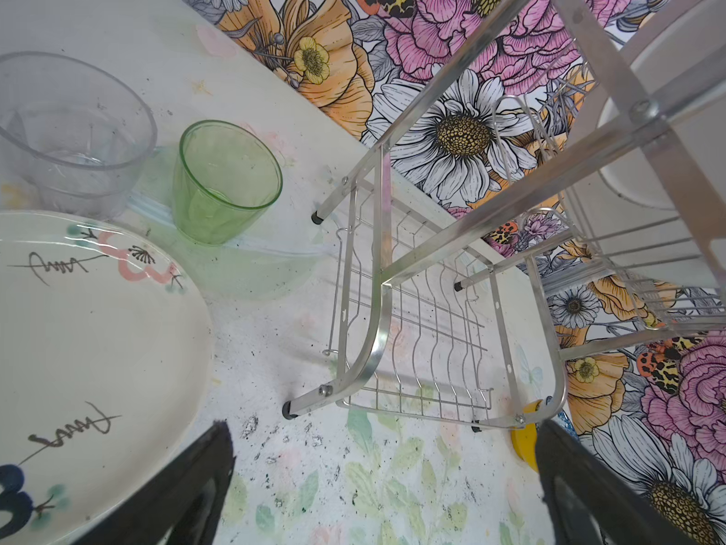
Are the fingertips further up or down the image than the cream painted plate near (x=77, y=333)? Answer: Down.
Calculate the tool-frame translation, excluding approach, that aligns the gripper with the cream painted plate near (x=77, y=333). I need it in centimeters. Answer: Left by 22.4 cm and down by 5.6 cm.
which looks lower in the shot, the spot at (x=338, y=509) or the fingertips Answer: The spot at (x=338, y=509).
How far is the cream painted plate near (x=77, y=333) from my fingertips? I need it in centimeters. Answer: 26.2 cm.
